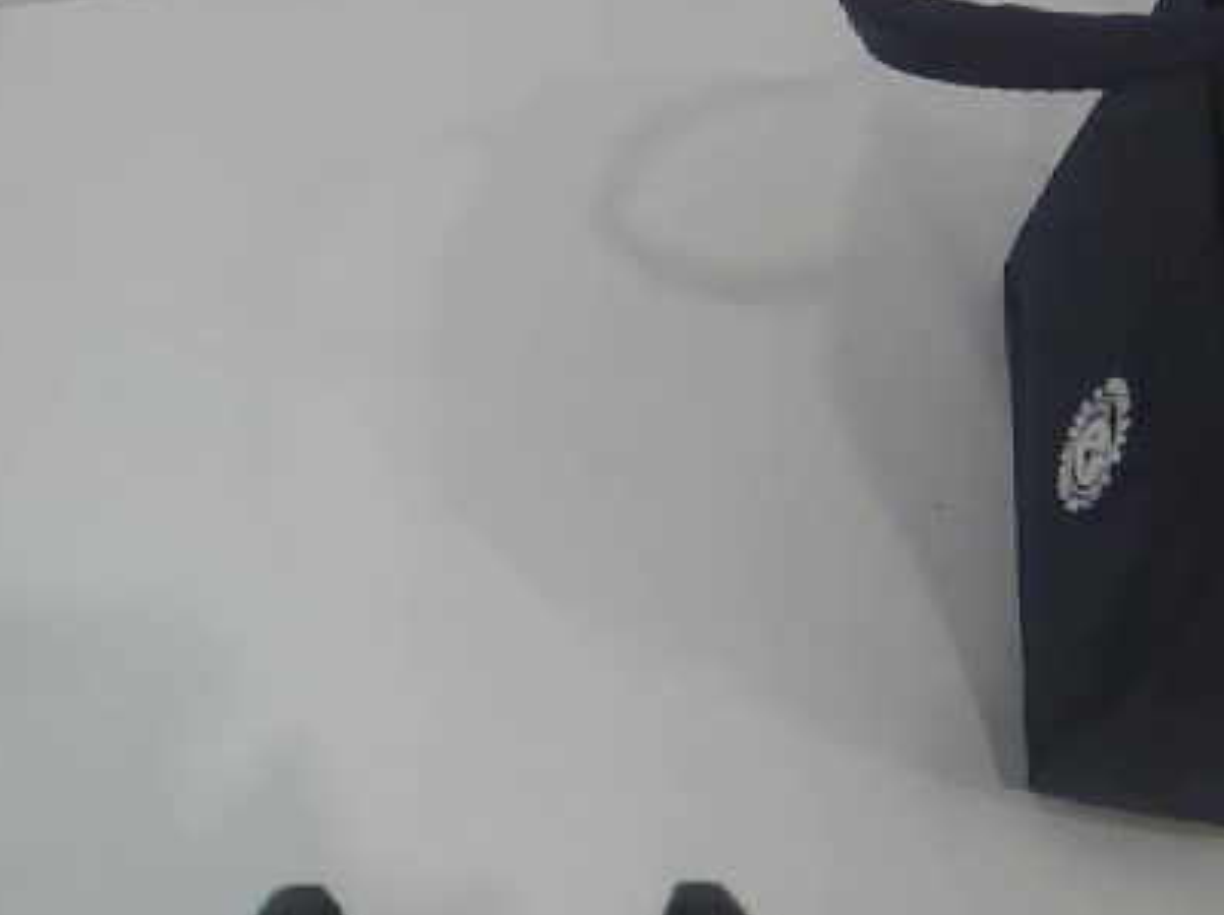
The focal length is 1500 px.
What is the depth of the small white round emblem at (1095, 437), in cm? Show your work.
Real span ≈ 3.4 cm
Opposite edges: (1071, 513), (1116, 377)
Span in the image = √((1116 - 1071)² + (513 - 377)²) = 143 px
Depth = focal length × real span / span in the image = 1500 × 3.4 / 143 = 35.7 cm
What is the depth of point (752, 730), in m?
0.412
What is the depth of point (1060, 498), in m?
0.392
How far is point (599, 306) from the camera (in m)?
0.519
